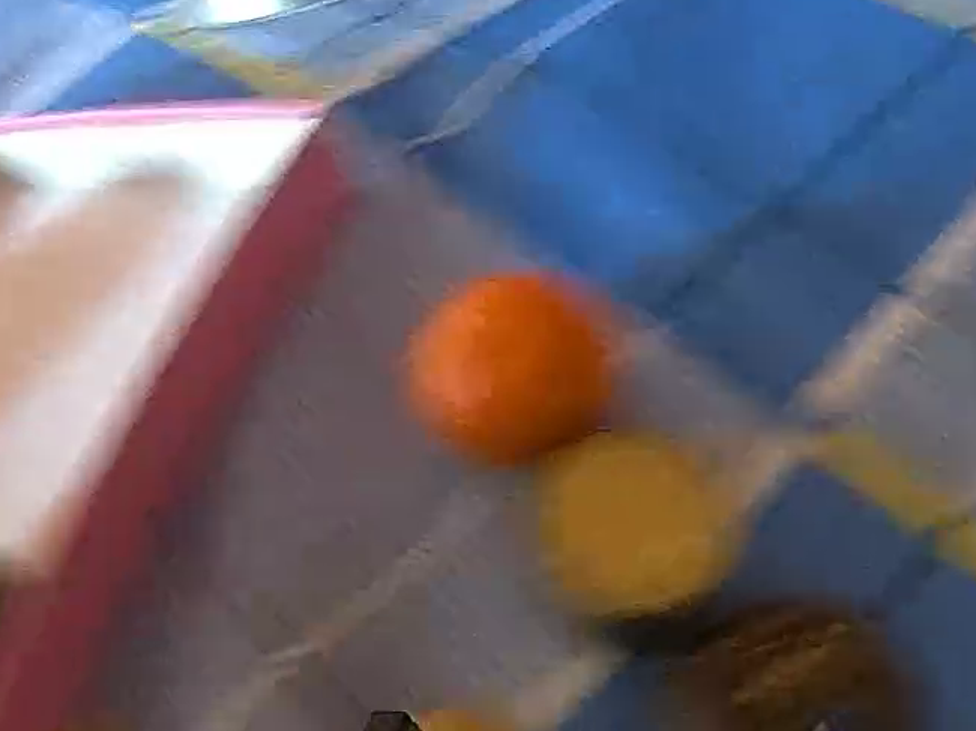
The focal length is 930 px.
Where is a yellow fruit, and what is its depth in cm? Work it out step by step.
Pixel: (629, 523)
Endpoints: (541, 547), (729, 499)
Size in pixels = √((729 − 541)² + (547 − 499)²) = 194 px
Real size ≈ 3.4 cm
Distance = focal length × real size ÷ size in pixels = 930 × 3.4 ÷ 194 = 16.3 cm
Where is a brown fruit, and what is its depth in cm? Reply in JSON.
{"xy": [780, 692], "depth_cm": 14.5}
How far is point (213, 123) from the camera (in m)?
0.227
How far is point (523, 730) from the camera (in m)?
0.169
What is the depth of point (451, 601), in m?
0.182
